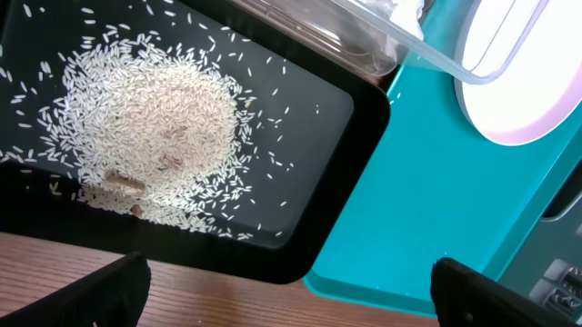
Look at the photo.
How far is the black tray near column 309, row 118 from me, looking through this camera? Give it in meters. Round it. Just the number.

0.26

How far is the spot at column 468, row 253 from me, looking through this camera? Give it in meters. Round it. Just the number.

0.39

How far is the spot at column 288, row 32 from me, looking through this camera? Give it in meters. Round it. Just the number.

0.23

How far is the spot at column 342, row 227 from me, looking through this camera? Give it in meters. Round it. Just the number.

0.31

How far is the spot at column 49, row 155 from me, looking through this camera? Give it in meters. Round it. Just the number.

0.21

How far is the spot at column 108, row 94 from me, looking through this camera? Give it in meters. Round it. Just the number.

0.21

